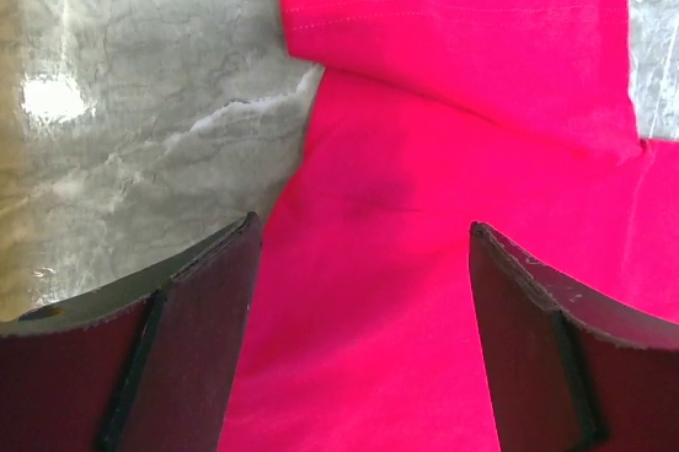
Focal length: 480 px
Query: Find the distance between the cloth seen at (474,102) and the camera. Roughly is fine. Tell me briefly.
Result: 21cm.
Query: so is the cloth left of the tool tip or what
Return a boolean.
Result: false
